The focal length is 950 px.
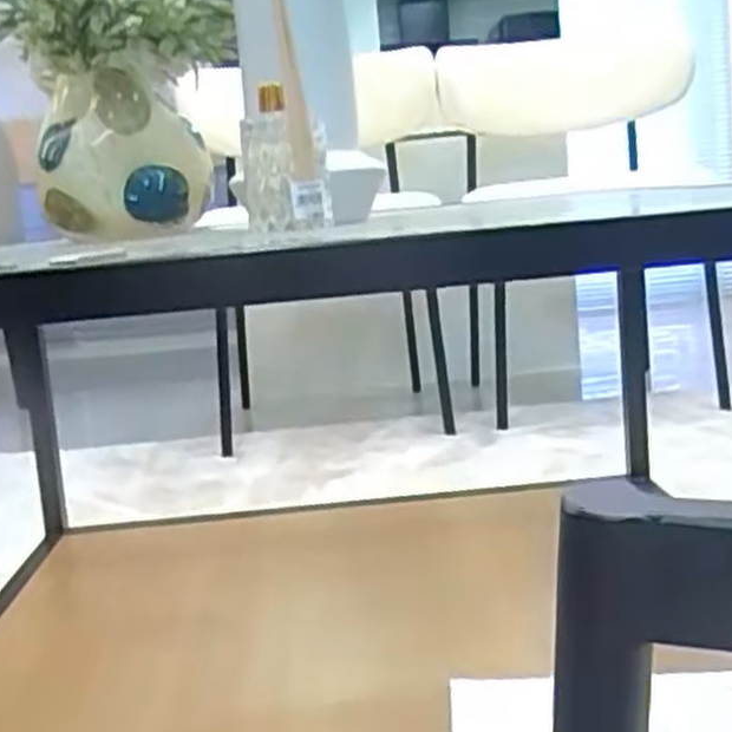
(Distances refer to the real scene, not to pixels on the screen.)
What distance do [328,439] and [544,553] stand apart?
2.786 feet

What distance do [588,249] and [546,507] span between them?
78.4 centimetres

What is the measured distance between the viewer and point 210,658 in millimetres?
881

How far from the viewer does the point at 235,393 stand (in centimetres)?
232.5

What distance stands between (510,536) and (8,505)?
893mm

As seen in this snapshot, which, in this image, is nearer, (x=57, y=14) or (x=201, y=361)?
(x=57, y=14)

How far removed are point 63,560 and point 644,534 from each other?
3.574 ft

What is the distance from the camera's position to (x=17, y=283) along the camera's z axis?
424 millimetres

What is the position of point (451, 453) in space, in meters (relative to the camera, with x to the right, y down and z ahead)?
(0.157, 0.160, 1.742)

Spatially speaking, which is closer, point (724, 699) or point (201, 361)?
point (724, 699)

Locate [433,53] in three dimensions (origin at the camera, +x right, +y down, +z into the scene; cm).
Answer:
(14.3, -65.7, 196.8)

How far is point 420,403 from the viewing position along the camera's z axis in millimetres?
2293

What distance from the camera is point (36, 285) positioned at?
425 millimetres

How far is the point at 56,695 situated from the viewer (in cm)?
83.6

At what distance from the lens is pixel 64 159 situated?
0.89 m

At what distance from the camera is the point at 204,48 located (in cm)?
87.2

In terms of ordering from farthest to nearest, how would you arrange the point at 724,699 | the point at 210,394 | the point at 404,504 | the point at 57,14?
the point at 210,394, the point at 404,504, the point at 57,14, the point at 724,699

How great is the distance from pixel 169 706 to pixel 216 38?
0.59 meters

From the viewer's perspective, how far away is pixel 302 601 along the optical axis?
3.202ft

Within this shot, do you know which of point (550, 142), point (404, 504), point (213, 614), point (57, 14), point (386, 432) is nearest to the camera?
point (57, 14)

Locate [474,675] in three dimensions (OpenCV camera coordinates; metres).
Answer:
(0.089, 0.255, 0.791)

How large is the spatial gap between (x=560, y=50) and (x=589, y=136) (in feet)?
0.72
